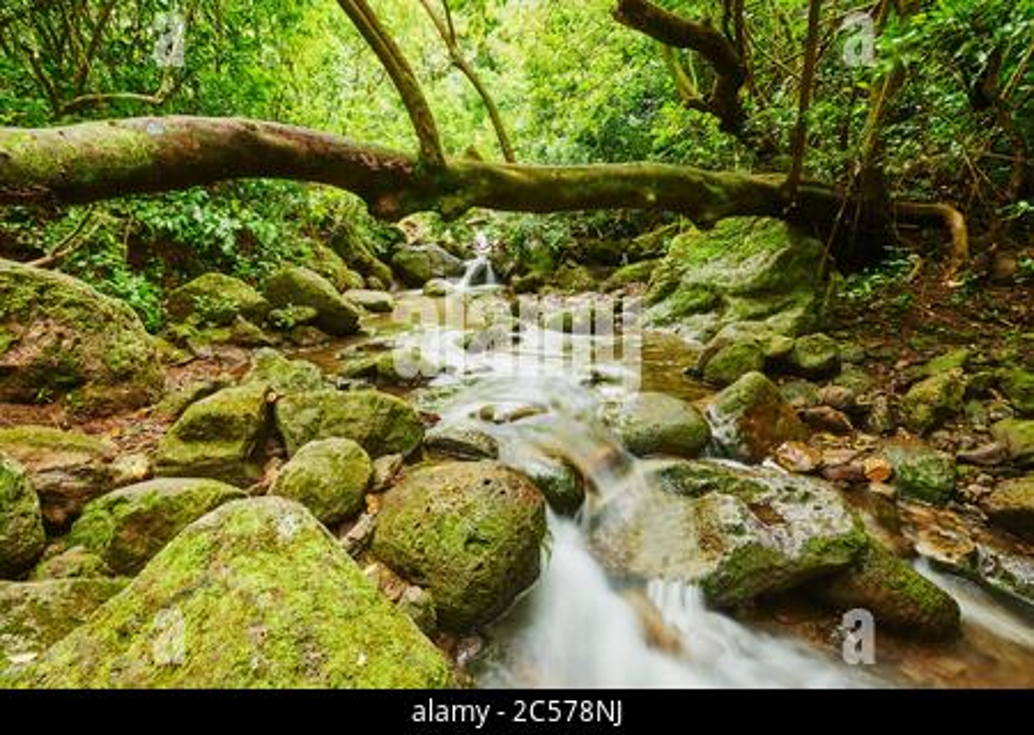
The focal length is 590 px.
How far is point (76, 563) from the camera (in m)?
2.693
